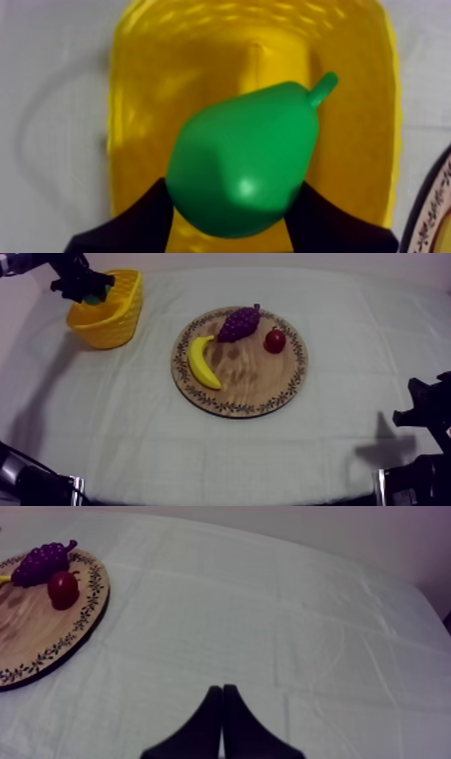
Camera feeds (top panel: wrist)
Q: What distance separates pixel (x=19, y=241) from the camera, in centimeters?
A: around 31.5 cm
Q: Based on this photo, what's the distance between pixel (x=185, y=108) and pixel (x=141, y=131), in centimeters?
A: around 6.5 cm
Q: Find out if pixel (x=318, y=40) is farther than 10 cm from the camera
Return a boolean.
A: true
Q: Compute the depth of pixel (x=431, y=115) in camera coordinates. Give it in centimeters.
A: around 23.7 cm
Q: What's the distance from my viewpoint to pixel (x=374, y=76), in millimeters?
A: around 152 mm
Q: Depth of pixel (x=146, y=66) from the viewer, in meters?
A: around 0.201 m
